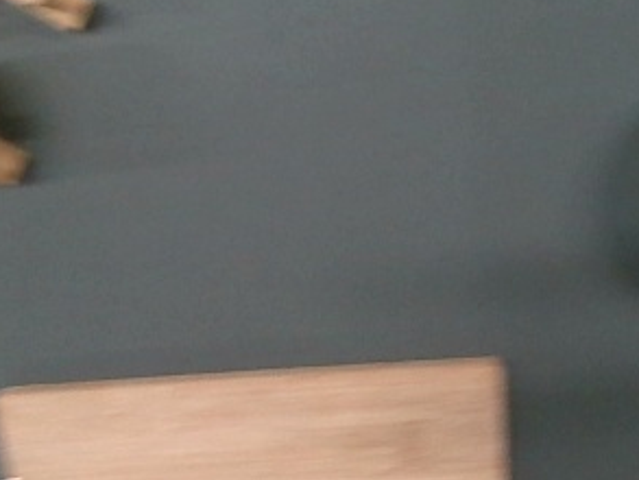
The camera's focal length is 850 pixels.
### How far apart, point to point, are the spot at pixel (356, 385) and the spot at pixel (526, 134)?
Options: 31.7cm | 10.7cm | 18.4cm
18.4cm

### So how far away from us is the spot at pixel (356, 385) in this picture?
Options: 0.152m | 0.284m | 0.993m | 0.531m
0.531m

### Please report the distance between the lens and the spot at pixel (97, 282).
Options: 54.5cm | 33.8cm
54.5cm

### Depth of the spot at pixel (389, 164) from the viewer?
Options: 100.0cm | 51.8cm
51.8cm

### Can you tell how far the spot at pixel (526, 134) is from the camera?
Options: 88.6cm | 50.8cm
50.8cm

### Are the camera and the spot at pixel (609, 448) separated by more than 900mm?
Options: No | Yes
No

